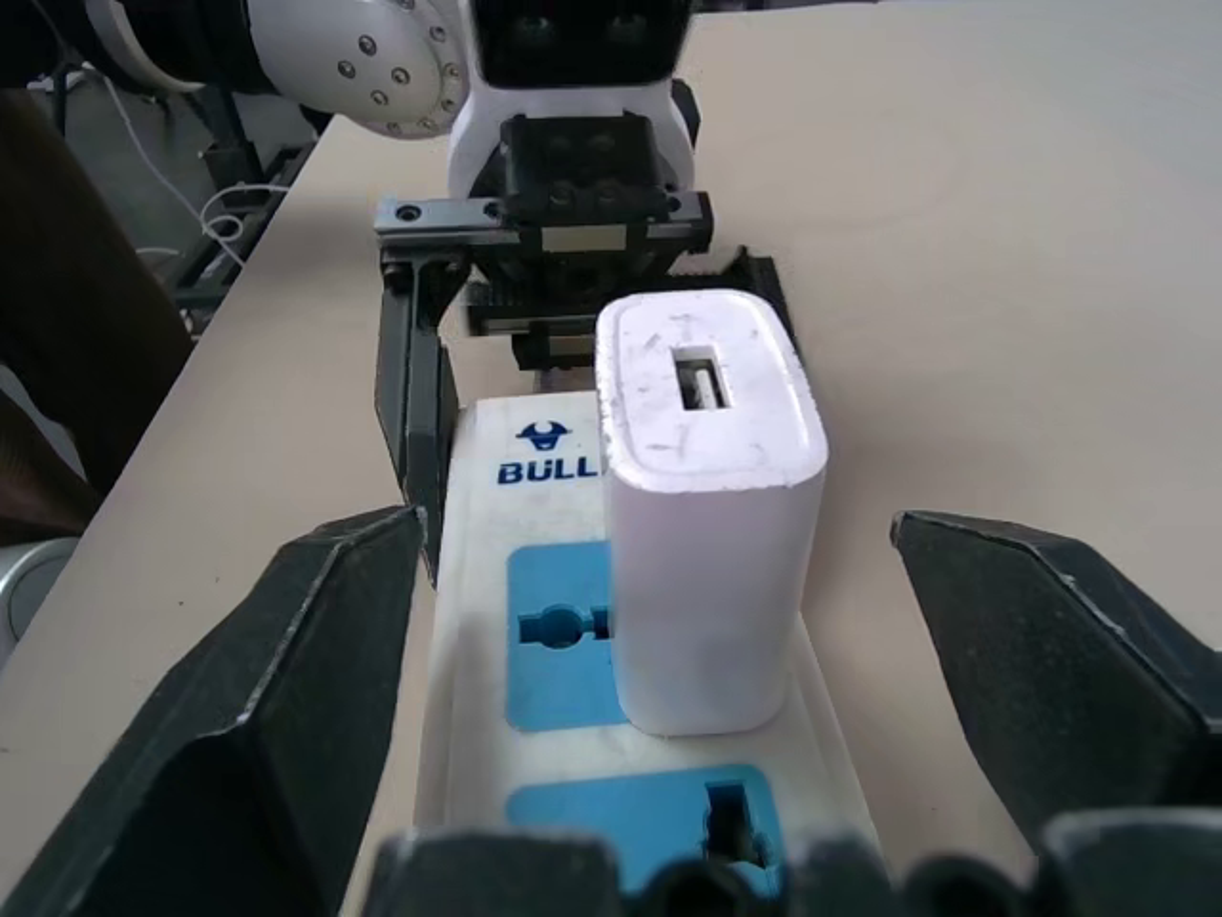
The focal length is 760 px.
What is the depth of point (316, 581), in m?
0.071
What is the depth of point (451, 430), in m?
0.152
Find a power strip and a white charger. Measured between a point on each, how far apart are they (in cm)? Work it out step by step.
Power strip: at (575, 726), depth ≈ 10.1 cm
White charger: at (711, 505), depth ≈ 7.7 cm
Difference in the image plane ≈ 3.5 cm
Depth difference = 10.1 − 7.7 = 2.4 cm
Straight-line distance = √(difference in the image plane² + depth difference²) = √(3.5² + 2.4²) = 4.2 cm
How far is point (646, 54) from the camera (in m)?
0.160
